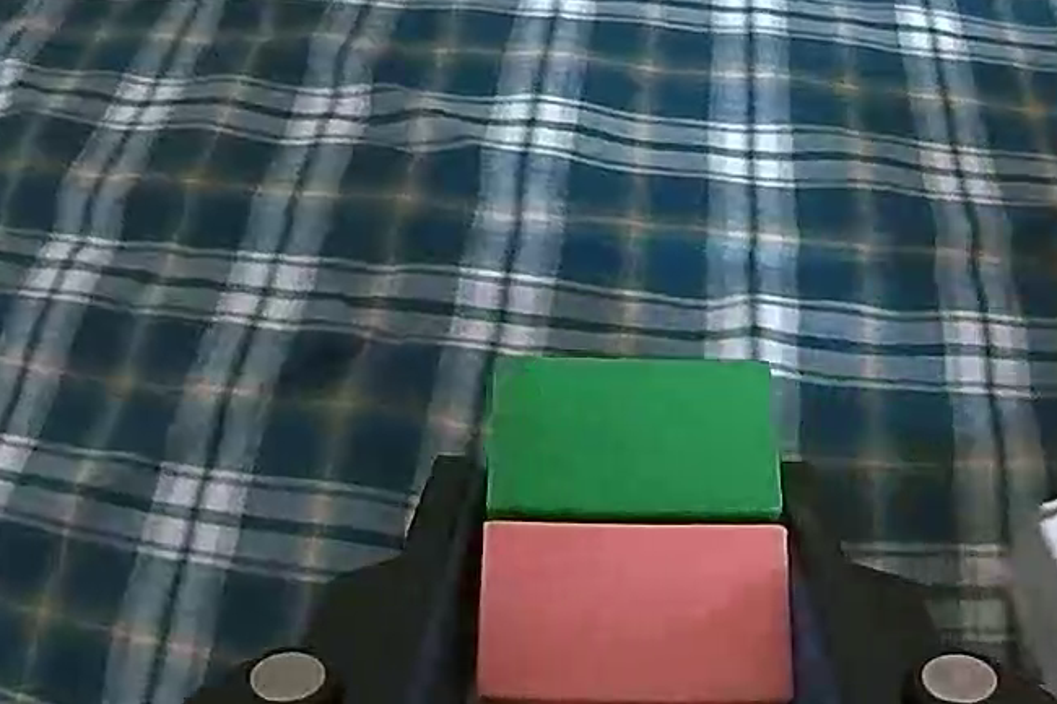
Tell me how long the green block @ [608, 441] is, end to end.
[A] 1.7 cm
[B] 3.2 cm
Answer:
B
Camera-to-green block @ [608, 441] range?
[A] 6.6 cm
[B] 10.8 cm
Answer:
B
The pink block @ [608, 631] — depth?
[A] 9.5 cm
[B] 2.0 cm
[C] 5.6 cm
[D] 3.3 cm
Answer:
A
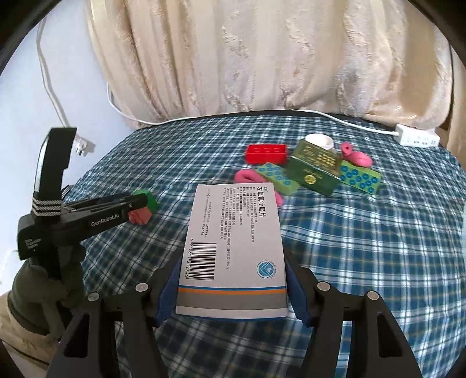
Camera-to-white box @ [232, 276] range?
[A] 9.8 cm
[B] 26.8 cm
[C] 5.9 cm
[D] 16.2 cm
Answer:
A
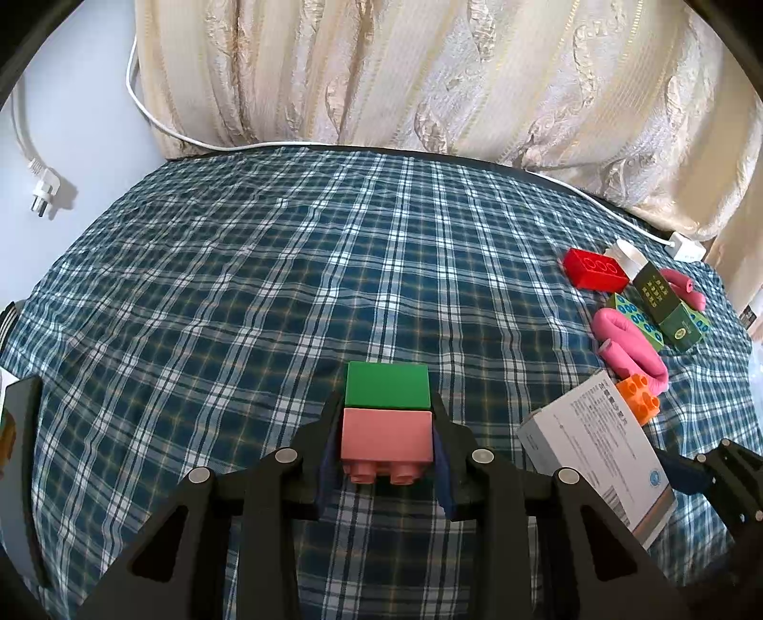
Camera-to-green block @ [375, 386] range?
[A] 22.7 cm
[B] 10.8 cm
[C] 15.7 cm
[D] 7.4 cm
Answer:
B
